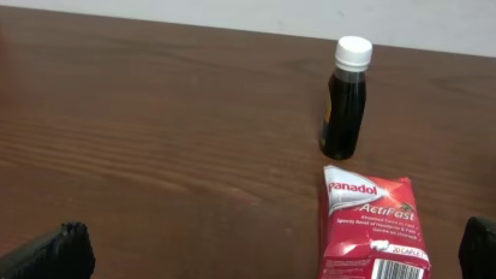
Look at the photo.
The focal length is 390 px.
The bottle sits 26.0 cm from the gripper's fingertips.
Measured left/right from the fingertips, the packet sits 7.0 cm to the right.
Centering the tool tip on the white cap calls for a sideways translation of 7.1 cm to the right.
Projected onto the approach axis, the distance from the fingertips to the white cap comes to 23.6 cm.
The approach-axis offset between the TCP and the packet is 10.9 cm.
